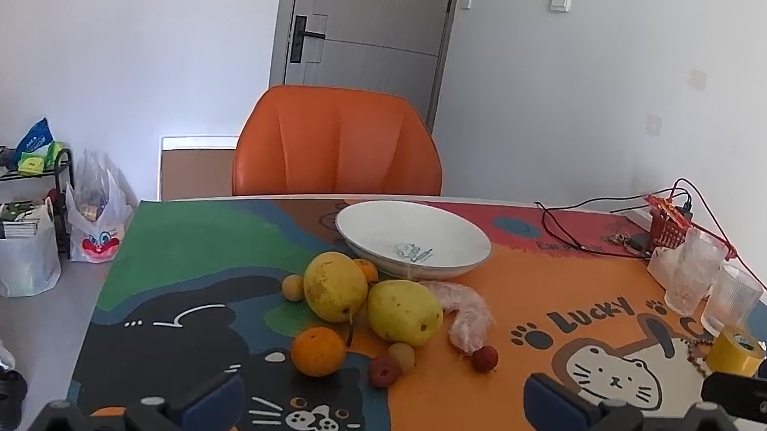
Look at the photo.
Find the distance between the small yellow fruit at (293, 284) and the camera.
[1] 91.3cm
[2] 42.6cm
2
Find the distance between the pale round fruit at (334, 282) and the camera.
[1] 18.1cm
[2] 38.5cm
2
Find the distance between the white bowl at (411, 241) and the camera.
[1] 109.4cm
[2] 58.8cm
2
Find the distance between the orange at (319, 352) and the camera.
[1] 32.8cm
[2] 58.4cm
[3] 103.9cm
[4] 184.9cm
1
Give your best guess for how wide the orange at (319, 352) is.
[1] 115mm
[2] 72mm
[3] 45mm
3
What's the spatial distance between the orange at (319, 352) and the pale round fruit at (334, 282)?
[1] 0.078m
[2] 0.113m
1
